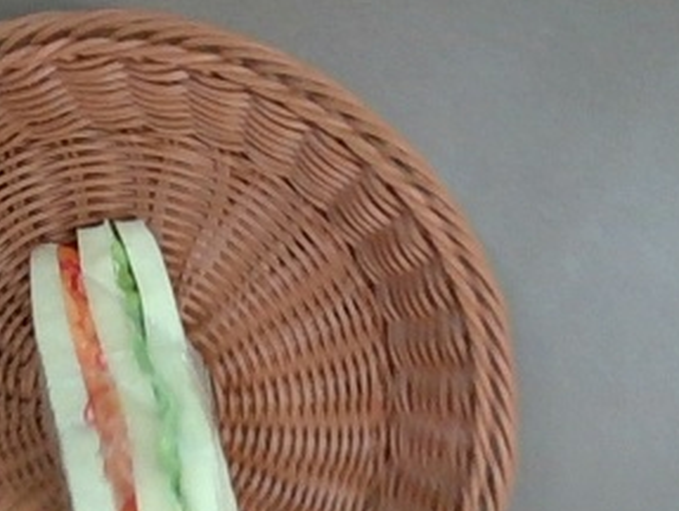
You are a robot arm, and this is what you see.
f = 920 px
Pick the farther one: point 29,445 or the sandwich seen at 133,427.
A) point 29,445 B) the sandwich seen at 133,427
A)
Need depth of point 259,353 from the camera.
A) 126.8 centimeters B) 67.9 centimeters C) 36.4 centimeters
C)
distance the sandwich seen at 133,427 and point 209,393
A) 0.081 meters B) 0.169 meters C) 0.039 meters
C)
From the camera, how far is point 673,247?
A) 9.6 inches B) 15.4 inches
B)
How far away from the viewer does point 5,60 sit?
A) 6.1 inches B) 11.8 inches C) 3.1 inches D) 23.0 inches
B)
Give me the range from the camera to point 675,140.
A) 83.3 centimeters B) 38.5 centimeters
B)
